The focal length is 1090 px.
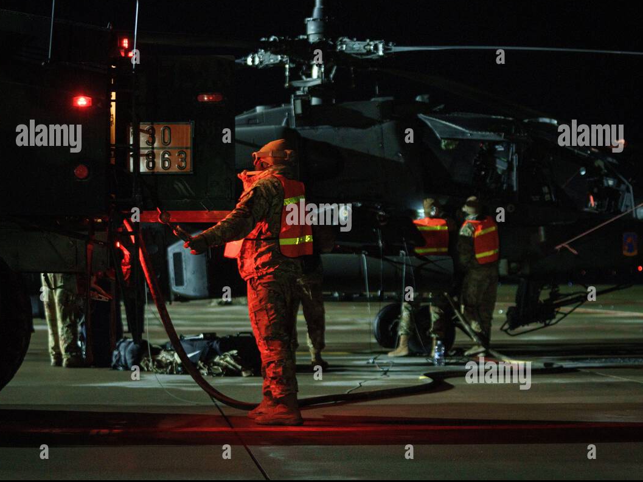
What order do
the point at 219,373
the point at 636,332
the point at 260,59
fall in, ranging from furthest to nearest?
the point at 636,332
the point at 260,59
the point at 219,373

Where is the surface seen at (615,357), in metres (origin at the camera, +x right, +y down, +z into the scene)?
(3.39, 1.35, 12.64)

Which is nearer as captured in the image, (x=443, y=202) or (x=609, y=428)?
(x=609, y=428)

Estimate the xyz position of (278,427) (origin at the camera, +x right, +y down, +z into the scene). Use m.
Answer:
(-0.28, 1.25, 7.30)

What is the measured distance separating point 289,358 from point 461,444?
1414 mm

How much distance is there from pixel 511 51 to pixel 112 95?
5239mm

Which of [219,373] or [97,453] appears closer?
[97,453]

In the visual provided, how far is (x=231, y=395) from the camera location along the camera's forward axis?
357 inches

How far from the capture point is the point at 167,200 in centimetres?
767

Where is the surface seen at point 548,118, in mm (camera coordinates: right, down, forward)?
(2784, -1500, 13433)

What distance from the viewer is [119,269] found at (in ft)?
25.5

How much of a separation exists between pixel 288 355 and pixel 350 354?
20.6 feet

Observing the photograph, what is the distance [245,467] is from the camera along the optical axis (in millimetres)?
5863

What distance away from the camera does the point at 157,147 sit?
7616mm

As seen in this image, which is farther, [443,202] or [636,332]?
[636,332]

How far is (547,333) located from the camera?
1705 centimetres

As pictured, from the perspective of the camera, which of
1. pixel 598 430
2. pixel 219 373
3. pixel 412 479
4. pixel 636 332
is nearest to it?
pixel 412 479

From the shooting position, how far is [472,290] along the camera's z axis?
12.6 meters

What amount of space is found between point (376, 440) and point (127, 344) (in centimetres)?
488

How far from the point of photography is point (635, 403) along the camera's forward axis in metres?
8.63

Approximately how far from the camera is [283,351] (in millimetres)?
7412

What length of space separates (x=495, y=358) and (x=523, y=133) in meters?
3.02
